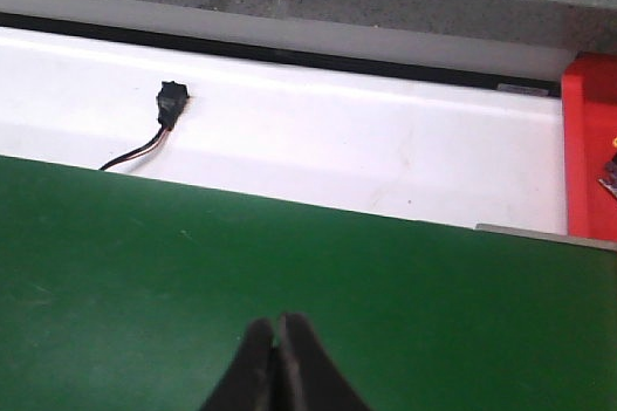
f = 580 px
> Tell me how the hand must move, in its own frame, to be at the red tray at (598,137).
right by 234 millimetres; down by 32 millimetres; forward by 321 millimetres
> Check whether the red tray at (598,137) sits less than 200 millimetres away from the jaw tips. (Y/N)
N
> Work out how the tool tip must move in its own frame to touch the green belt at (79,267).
left by 112 millimetres; down by 74 millimetres; forward by 191 millimetres
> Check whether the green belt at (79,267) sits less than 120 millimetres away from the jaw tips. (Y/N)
N
